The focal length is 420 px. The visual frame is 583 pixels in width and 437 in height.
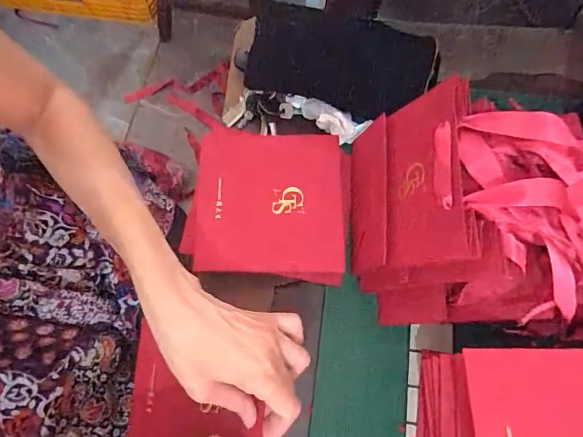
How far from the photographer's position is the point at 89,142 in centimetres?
32.6

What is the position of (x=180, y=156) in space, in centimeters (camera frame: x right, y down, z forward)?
(-27.4, -15.2, 101.6)

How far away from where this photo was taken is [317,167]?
1.348ft

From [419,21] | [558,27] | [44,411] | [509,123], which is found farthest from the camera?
[419,21]

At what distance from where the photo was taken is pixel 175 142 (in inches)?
40.23

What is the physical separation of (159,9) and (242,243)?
899 millimetres

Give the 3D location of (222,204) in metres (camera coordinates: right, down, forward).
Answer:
(-0.067, -0.013, 0.399)

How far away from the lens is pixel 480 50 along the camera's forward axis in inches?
21.43

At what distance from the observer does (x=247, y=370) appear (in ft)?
0.923

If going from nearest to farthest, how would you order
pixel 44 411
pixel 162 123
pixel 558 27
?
pixel 44 411
pixel 558 27
pixel 162 123

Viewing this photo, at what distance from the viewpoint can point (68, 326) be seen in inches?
16.53

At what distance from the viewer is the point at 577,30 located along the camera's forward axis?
47.8 cm

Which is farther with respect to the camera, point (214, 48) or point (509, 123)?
point (214, 48)

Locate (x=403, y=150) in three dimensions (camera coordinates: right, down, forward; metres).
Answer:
(0.095, -0.058, 0.363)

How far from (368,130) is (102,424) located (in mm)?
410

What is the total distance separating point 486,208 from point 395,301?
126mm

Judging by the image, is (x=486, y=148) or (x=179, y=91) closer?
(x=486, y=148)

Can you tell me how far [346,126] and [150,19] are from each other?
876 millimetres

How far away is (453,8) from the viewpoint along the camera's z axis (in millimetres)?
506

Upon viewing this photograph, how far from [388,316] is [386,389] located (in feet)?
0.222

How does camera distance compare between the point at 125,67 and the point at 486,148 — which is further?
the point at 125,67

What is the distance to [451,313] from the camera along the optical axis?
0.353m

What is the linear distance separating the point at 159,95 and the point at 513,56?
0.786m
